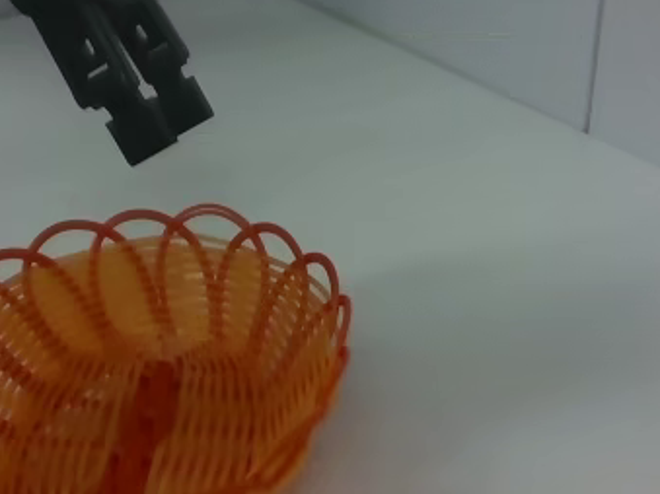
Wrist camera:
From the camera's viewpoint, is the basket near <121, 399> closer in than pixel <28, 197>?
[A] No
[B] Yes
B
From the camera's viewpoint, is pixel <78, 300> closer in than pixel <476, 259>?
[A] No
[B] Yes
B
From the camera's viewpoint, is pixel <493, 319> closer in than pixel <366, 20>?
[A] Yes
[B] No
A
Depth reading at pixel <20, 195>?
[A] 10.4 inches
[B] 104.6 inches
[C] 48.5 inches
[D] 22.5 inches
D
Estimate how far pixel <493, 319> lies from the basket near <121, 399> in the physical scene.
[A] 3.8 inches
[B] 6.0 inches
B
